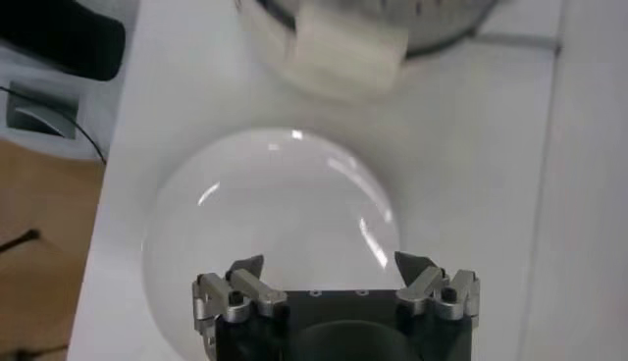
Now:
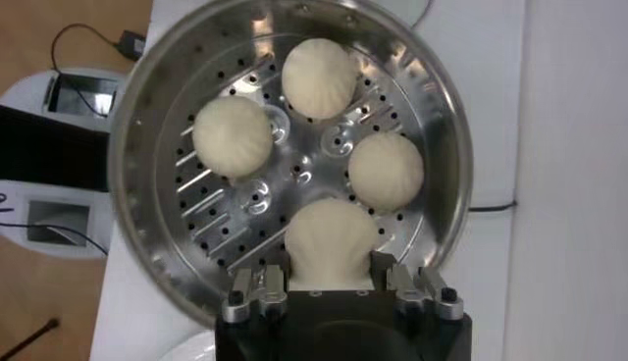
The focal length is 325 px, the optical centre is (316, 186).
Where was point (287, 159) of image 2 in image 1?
out of view
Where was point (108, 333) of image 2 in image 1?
[127, 140]
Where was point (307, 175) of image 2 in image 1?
out of view
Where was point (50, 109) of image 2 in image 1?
out of view
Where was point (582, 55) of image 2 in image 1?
out of view
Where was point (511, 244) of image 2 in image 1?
[552, 89]
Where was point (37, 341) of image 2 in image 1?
[15, 252]
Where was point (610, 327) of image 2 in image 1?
out of view
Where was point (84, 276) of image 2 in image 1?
[69, 185]
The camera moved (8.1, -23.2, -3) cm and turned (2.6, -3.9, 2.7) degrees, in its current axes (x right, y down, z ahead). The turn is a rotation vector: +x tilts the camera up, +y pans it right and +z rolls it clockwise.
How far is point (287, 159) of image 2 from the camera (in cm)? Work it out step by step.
Match in image 1: out of view, so can't triangulate
Estimated depth ~ 33.0 cm
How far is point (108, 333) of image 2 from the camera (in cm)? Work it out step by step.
Match in image 1: (127, 140)
Lens distortion: small
Corrected for the turn = (127, 140) rotated by (-2.6, 3.9, -2.7) degrees = (155, 164)
Parallax in y = 164 - 333 = -169 px
Pixels from centre = 164 - 186 = -22 px
Depth = (focal length * move down - pixels from centre * move ahead) / parallax = (325 * (-23.2) - (-22) * (-3)) / (-169) = (-7540 - 66) / (-169) = -7606 / (-169) = 45.0 cm
